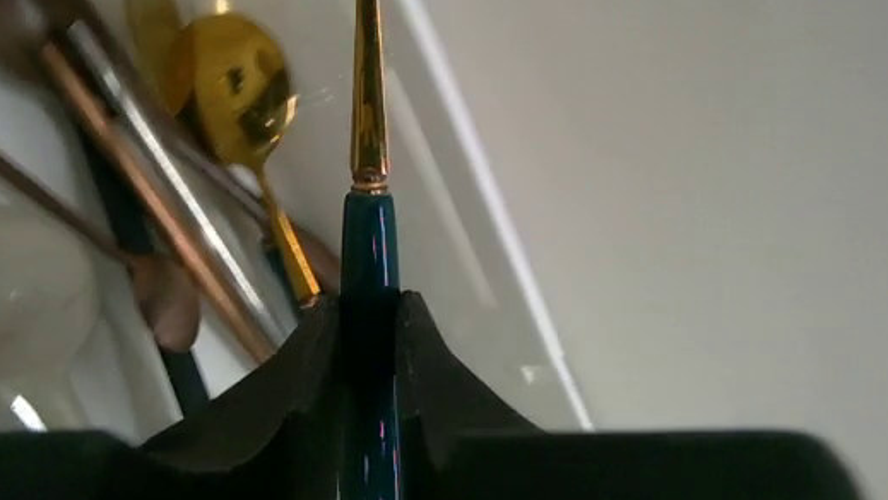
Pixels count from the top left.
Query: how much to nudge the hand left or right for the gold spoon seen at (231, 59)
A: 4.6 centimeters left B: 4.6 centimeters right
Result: A
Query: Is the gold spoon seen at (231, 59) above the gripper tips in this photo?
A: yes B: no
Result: A
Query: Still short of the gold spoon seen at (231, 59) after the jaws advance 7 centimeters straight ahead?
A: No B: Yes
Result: B
